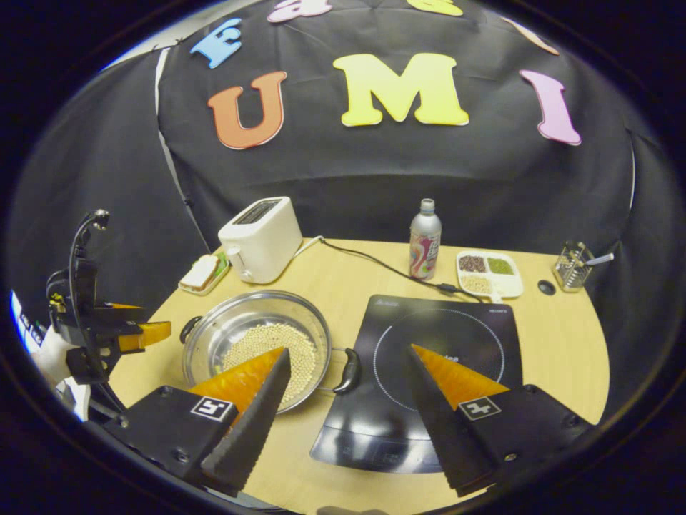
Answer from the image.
Estimate how far the bottle at (425,240) lies from the induction cooktop at (400,329) in the physical scene. (in meters) No need to be exact. Answer in a sentence.
In the real scene, the induction cooktop at (400,329) and the bottle at (425,240) are separated by 0.21m, point to point.

Estimate how far the spot at pixel (356,410) lies from the spot at pixel (534,234) in the physical scene. (in meters) No need to be exact. Answer in a sentence.
In the real scene, the spot at pixel (534,234) and the spot at pixel (356,410) are separated by 0.77m, point to point.

Estimate how far the spot at pixel (538,210) lies from the spot at pixel (155,234) in the physical scene. (in meters) No need to be exact. Answer in a sentence.
In the real scene, the spot at pixel (155,234) and the spot at pixel (538,210) are separated by 1.34m, point to point.

Estimate how far the spot at pixel (451,415) lies from the spot at pixel (251,312) in the physical scene. (in meters) No need to be exact. Answer in a sentence.
In the real scene, the spot at pixel (251,312) and the spot at pixel (451,415) are separated by 0.44m, point to point.

What's farther from the viewpoint: the induction cooktop at (400,329) or the bottle at (425,240)? Answer in a sentence.
As for the induction cooktop at (400,329) and the bottle at (425,240), the farther away is the bottle.

In terms of distance to the camera, which is greater: the spot at pixel (451,415) or the spot at pixel (449,305)? Answer in a sentence.
Of the pair the spot at pixel (451,415) and the spot at pixel (449,305), the one farther out is the spot at pixel (449,305).

